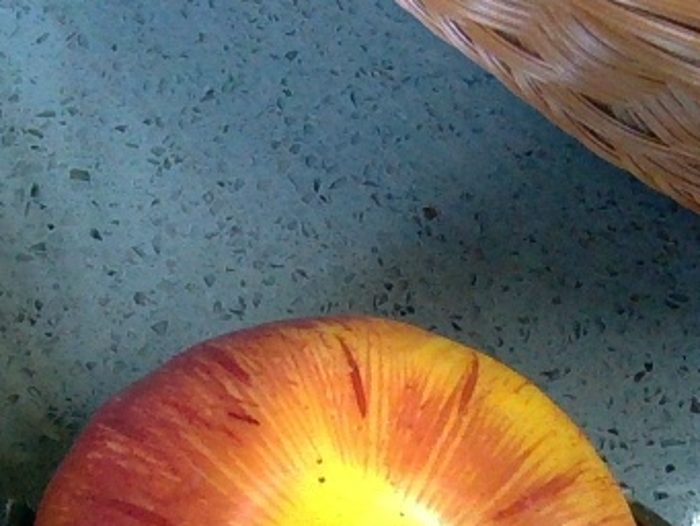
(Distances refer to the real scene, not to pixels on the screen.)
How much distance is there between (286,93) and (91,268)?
0.194 ft

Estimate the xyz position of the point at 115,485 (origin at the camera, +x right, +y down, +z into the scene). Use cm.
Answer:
(-2.2, 2.1, 7.5)

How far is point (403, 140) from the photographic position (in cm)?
18.5

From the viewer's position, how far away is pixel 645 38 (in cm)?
12.5

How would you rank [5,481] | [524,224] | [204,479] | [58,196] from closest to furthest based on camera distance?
[204,479], [5,481], [58,196], [524,224]

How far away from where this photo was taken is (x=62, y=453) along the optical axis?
13.8cm

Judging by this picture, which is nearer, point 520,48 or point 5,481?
point 5,481

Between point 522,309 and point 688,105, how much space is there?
5.1 cm

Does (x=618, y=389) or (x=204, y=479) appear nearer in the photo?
(x=204, y=479)

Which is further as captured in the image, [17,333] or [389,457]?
[17,333]

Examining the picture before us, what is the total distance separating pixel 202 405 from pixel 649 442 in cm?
11.6

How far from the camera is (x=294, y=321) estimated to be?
0.292 feet

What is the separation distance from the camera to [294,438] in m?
0.078

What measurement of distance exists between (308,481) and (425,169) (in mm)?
116

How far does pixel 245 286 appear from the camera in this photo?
161 mm

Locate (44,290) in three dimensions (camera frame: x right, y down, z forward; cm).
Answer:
(-5.8, 0.5, 15.1)

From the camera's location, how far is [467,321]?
0.169 meters

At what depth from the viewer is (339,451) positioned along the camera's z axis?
0.257 feet

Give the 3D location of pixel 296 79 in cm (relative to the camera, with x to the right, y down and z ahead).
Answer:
(-1.2, -4.0, 18.6)

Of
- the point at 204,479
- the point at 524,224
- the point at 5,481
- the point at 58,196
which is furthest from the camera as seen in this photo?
the point at 524,224

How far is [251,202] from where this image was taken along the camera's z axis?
6.69 inches

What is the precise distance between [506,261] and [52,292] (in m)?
0.092

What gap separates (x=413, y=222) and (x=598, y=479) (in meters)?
0.098
